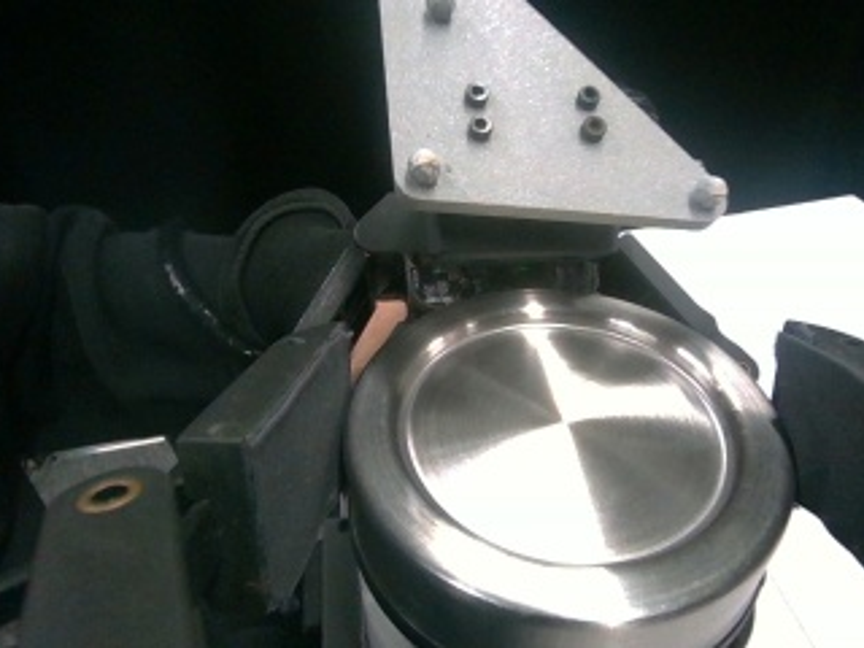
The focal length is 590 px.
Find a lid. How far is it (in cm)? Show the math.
Pixel: (568, 460)
Edges: (349, 468), (789, 468)
Apparent size = 789 - 349 = 440 px
Physical size: about 5.9 cm
Distance from the camera = focal length * physical size / apparent size = 590 * 5.9 / 440 = 7.9 cm
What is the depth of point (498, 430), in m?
0.083
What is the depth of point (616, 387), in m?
0.088
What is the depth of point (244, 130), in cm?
78.3
